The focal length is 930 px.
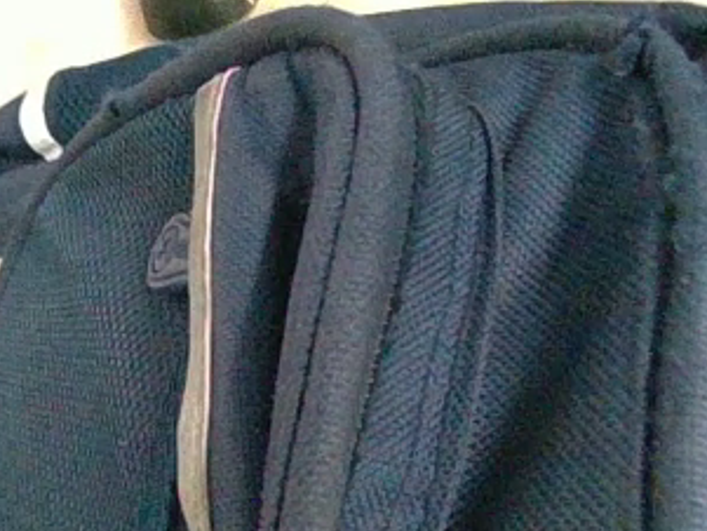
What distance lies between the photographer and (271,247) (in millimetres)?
128

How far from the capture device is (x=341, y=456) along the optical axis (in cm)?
8.3

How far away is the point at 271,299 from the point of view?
125mm

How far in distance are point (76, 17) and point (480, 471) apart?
409mm

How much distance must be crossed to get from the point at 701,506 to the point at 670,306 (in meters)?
0.024

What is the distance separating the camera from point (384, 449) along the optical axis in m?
0.097

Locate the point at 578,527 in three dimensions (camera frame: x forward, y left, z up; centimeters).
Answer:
(9.8, -2.4, -2.8)

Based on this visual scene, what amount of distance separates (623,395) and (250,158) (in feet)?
0.200

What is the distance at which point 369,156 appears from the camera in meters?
0.104

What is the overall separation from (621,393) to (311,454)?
4.0 centimetres

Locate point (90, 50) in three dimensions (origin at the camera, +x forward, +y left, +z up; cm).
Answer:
(44.3, 12.7, 10.3)

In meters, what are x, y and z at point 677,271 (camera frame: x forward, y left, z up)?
(0.111, -0.037, -0.001)

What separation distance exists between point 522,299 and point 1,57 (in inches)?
16.04

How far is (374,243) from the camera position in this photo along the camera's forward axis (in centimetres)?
9.6

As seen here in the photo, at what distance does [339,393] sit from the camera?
86mm

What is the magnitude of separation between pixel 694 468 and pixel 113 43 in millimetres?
397

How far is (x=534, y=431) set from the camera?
0.107 meters

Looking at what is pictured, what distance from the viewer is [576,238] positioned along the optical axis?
12.3cm
